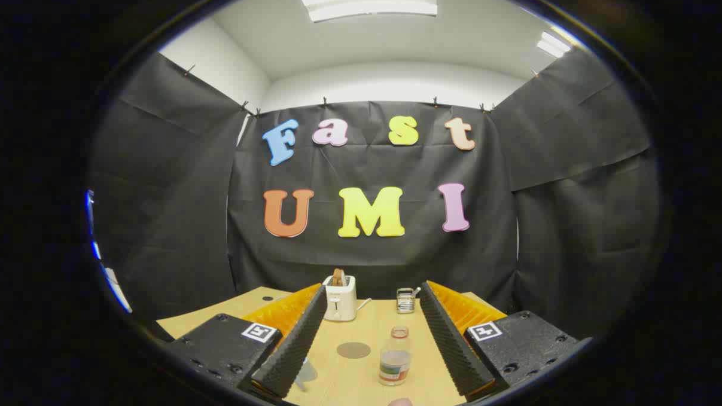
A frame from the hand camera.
pixel (484, 173) observed depth: 100.6 centimeters.
farther from viewpoint pixel (326, 87) vs pixel (435, 253): Pixel (326, 87).
estimated depth of pixel (526, 201): 82.3 centimeters.
Distance (pixel (421, 330), pixel (348, 179)): 94.3 centimeters.
camera proximity pixel (348, 179) vs pixel (421, 330): Pixel (421, 330).
